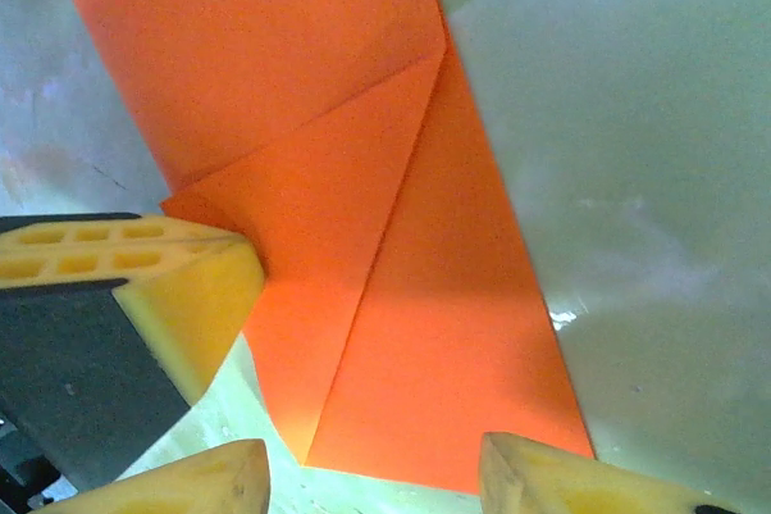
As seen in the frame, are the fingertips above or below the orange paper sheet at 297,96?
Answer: below
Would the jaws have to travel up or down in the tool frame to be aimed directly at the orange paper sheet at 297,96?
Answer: up
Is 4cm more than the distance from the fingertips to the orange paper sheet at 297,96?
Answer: no
